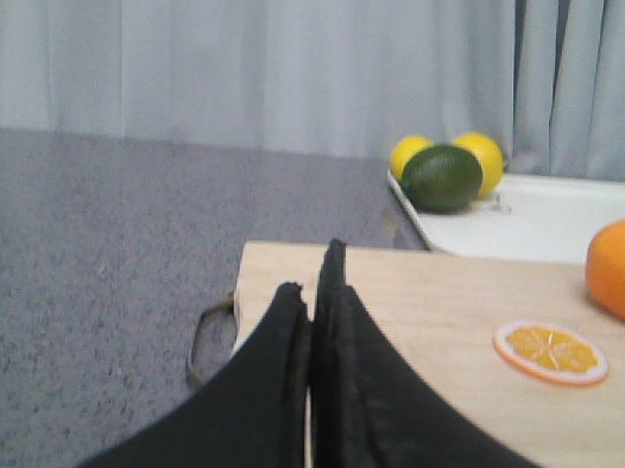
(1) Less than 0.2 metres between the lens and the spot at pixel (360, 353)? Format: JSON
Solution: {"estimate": true}
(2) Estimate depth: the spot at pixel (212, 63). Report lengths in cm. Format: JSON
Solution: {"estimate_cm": 71.9}
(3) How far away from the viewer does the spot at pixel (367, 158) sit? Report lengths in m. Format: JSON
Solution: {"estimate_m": 0.785}
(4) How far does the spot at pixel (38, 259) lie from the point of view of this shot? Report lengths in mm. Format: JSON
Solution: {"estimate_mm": 406}
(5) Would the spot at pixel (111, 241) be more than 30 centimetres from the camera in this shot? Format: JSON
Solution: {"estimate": true}
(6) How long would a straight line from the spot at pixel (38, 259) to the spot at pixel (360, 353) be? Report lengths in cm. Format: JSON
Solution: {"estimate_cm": 37.0}
